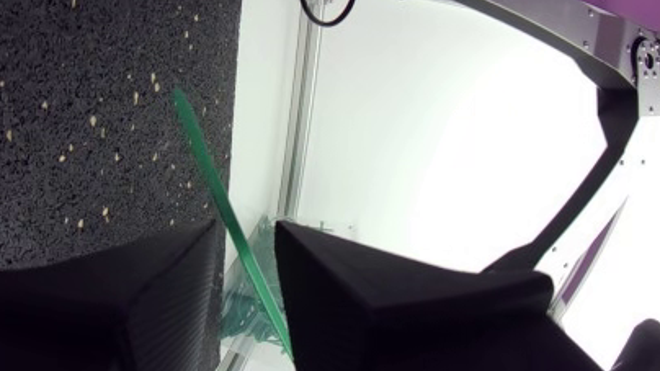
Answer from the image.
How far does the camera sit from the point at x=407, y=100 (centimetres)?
71.9
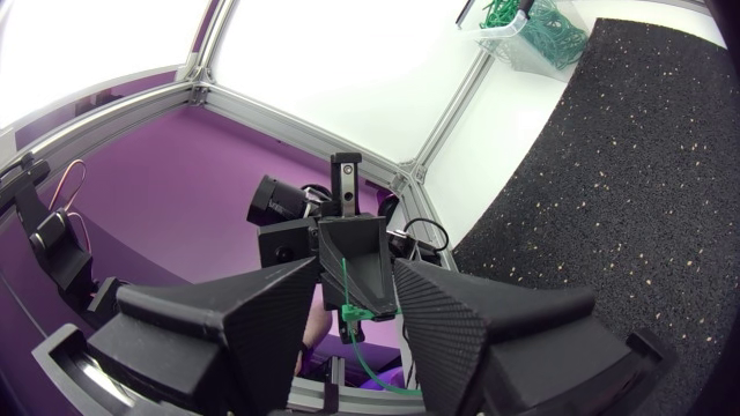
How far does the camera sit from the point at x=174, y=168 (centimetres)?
169.1
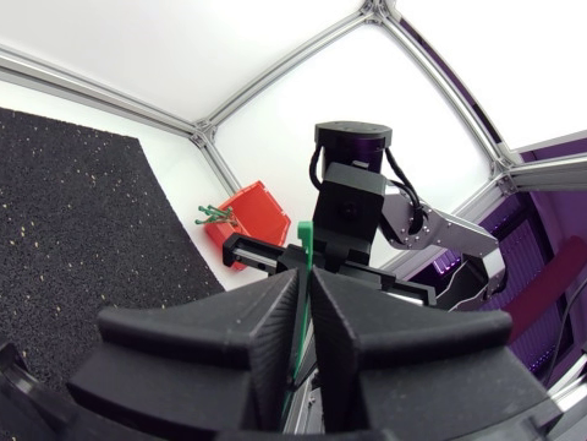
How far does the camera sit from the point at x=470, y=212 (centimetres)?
72.7
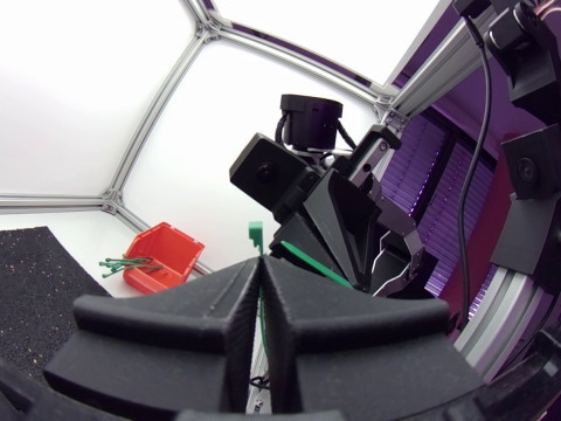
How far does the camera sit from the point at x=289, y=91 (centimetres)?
79.7
